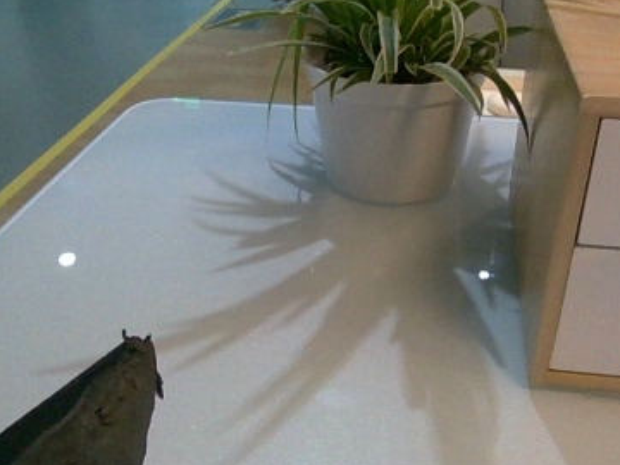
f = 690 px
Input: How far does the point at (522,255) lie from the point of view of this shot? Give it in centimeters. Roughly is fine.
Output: 53 centimetres
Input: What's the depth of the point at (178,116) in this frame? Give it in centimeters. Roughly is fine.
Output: 85 centimetres
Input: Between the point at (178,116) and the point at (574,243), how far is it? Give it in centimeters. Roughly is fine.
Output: 58 centimetres
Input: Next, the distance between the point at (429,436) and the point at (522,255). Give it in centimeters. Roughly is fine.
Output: 18 centimetres
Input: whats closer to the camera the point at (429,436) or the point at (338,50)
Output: the point at (429,436)
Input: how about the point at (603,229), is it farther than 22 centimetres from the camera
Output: yep
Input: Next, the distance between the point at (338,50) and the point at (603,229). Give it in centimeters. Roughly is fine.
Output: 31 centimetres
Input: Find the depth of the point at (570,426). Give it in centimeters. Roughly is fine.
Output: 42 centimetres
